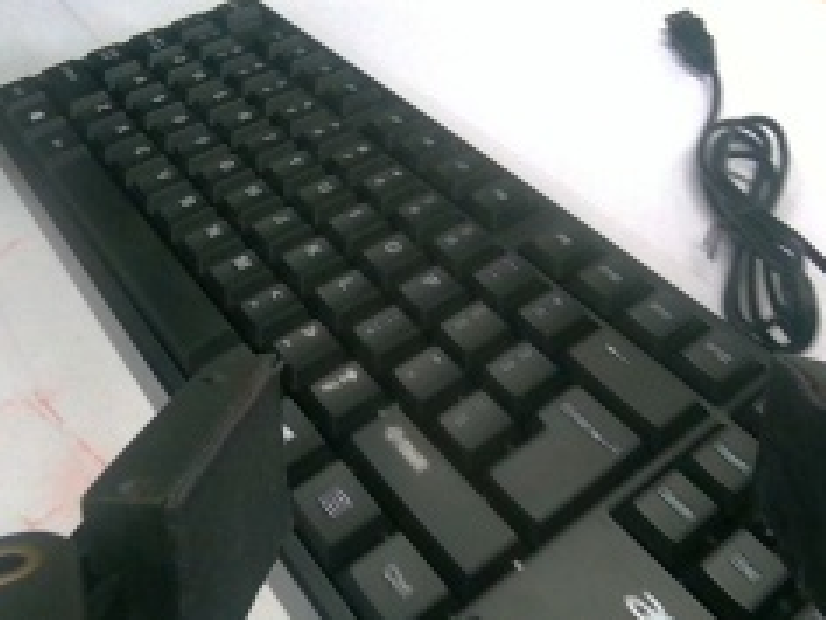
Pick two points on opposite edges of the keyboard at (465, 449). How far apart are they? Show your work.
Physical span ≈ 12.2 cm
Opposite edges: (291, 569), (687, 298)
Apparent span = √((687 - 291)² + (569 - 298)²) = 480 px
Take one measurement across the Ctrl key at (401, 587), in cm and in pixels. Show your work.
Physical span ≈ 1.7 cm
Opposite edges: (362, 618), (429, 567)
Apparent span = √((429 - 362)² + (618 - 567)²) = 84 px
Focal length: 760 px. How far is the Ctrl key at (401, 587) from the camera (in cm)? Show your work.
Depth = focal length · physical span / apparent span = 760 · 1.7 / 84 = 15.4 cm
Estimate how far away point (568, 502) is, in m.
0.17
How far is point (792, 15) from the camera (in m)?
0.36
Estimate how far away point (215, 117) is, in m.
0.28
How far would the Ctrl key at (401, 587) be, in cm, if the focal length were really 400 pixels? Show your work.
Depth = focal length · physical span / apparent span = 400 · 1.7 / 84 = 8.1 cm
